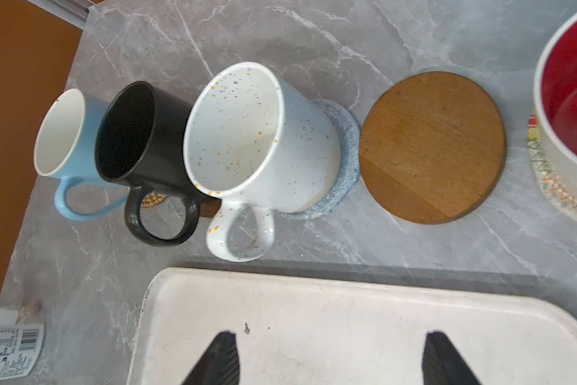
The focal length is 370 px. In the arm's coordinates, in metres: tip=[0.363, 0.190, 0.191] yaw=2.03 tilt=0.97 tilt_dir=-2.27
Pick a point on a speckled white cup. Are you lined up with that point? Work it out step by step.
Speckled white cup: pixel (247, 119)
Where the gripper would land if it went straight down: (472, 319)
Error right in the image: about -0.146 m
Error up in the image: about 0.141 m
Image right, in the arm's axes = (cos(yaw), sin(yaw)) = (cos(2.03), sin(2.03)) = (-0.443, 0.896)
Image up, in the arm's axes = (-sin(yaw), cos(yaw)) = (-0.896, -0.443)
Move = error right * image right + error up * image up = -0.146 * (-0.443, 0.896) + 0.141 * (-0.896, -0.443) = (-0.062, -0.193) m
New position = tip + move = (0.363, 0.190) + (-0.062, -0.193) = (0.301, -0.003) m
Distance to move = sqrt((-0.062)^2 + (-0.193)^2) = 0.203 m
Lined up (within 0.02 m)? 0.203 >= 0.02, so no
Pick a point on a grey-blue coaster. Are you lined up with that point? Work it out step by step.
Grey-blue coaster: pixel (346, 126)
Where the gripper would land if it went straight down: (472, 319)
Error right in the image: about -0.083 m
Error up in the image: about 0.141 m
Image right, in the arm's axes = (cos(yaw), sin(yaw)) = (cos(2.03), sin(2.03)) = (-0.443, 0.896)
Image up, in the arm's axes = (-sin(yaw), cos(yaw)) = (-0.896, -0.443)
Move = error right * image right + error up * image up = -0.083 * (-0.443, 0.896) + 0.141 * (-0.896, -0.443) = (-0.090, -0.137) m
New position = tip + move = (0.363, 0.190) + (-0.090, -0.137) = (0.273, 0.053) m
Distance to move = sqrt((-0.090)^2 + (-0.137)^2) = 0.164 m
Lined up (within 0.02 m)? 0.164 >= 0.02, so no
